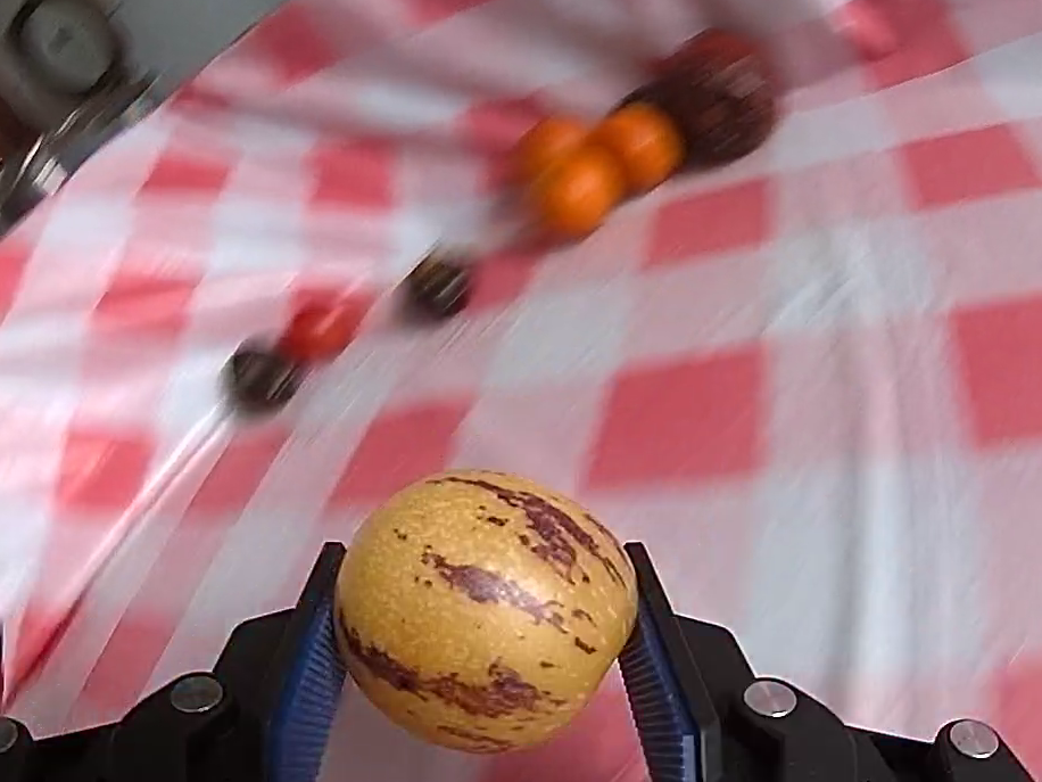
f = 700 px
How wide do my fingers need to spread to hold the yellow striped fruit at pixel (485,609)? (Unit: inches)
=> About 1.6in.
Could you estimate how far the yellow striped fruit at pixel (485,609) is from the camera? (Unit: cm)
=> About 8.9cm.
